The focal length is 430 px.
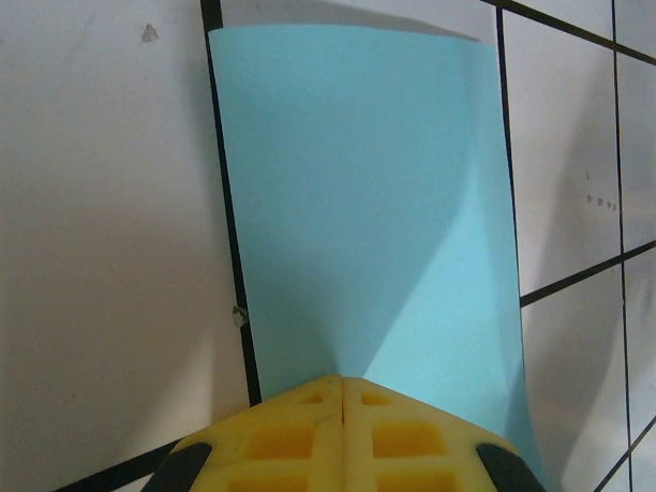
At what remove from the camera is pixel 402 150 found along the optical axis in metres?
0.106

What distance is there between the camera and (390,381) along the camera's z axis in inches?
4.17

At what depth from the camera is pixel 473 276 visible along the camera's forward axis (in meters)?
0.126

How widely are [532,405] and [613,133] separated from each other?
0.133 m

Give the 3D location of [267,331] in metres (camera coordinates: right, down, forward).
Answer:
(-0.012, 0.017, 0.085)

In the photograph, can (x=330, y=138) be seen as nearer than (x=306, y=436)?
No

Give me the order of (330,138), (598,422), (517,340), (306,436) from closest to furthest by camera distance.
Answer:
(306,436) → (330,138) → (517,340) → (598,422)

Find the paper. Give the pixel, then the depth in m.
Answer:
[366, 199], 0.099 m

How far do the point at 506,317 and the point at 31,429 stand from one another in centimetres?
12.7

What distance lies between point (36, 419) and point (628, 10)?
276 millimetres

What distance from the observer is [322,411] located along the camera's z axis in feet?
0.245

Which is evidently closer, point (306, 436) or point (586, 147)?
point (306, 436)

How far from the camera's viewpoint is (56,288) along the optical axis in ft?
0.209

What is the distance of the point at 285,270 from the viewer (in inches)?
3.43

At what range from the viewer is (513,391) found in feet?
0.461

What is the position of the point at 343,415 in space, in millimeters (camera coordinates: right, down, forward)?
(3, 29, 73)

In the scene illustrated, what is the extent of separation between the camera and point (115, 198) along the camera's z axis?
6.8 centimetres

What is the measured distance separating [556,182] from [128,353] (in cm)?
15.7
